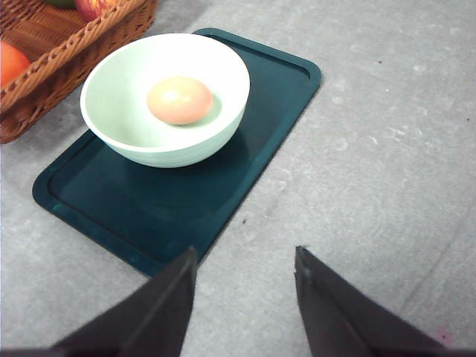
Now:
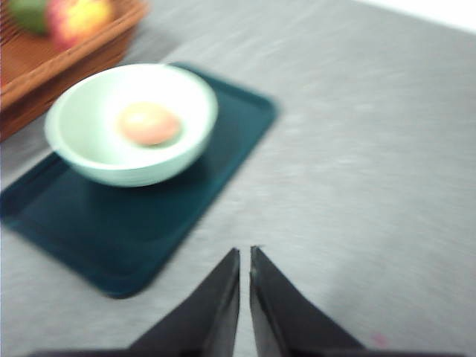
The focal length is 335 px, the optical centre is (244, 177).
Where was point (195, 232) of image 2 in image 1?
[239, 214]
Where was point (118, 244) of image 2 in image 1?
[160, 227]
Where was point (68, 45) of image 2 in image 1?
[97, 13]
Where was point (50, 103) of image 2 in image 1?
[82, 78]
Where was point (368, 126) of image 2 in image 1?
[425, 91]
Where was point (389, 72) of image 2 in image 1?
[447, 26]
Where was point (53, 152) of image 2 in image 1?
[89, 130]
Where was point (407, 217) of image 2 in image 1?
[471, 195]
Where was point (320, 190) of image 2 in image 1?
[371, 166]
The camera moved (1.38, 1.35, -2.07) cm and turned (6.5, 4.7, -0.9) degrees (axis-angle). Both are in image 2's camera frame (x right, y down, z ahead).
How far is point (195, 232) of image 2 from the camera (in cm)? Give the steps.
In image 1: (239, 214)
Lens distortion: small
With the camera's turn undone = (239, 214) rotated by (-6.5, -4.7, 0.9) degrees = (210, 253)
Disparity in y = 253 - 232 = 21 px
Pixels from centre = 253 - 177 = 76 px
Depth = (focal length * move down - pixels from centre * move ahead) / disparity = (335 * 1.35 - 76 * (-2.07)) / 21 = (452.25 - (-157.32)) / 21 = 609.57 / 21 = 29.0 cm
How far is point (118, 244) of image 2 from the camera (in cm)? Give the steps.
In image 1: (160, 227)
Lens distortion: small
With the camera's turn undone = (160, 227) rotated by (-6.5, -4.7, 0.9) degrees = (127, 267)
Disparity in y = 267 - 244 = 23 px
Pixels from centre = 267 - 177 = 90 px
Depth = (focal length * move down - pixels from centre * move ahead) / disparity = (335 * 1.35 - 90 * (-2.07)) / 23 = (452.25 - (-186.3)) / 23 = 638.55 / 23 = 27.8 cm
